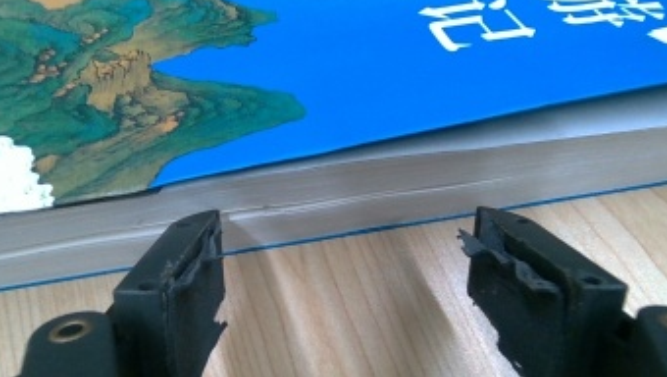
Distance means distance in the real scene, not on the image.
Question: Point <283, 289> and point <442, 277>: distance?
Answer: 1.7 inches

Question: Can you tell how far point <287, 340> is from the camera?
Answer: 4.3 inches

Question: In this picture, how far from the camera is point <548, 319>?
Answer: 2.8 inches

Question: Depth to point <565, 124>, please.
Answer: 4.1 inches

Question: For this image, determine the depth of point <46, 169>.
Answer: 3.5 inches

